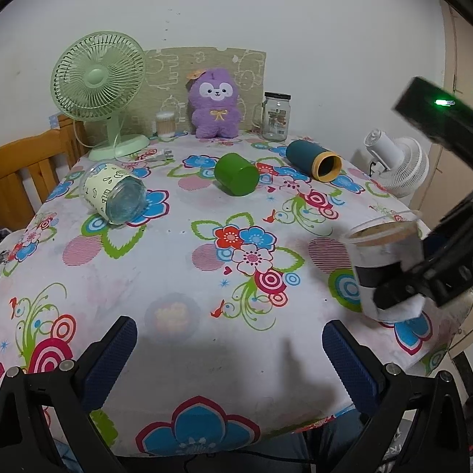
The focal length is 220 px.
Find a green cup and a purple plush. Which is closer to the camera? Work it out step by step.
Green cup: at (237, 174), depth ≈ 28.4 cm
Purple plush: at (214, 105), depth ≈ 49.3 cm
Compare the depths: 28.4 < 49.3
Closer to the camera: green cup
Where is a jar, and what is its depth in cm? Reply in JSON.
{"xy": [275, 116], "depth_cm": 50.7}
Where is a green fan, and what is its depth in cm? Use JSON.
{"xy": [98, 87], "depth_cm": 30.1}
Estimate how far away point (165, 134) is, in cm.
56.4
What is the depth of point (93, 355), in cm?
7.3
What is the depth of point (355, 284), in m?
0.20
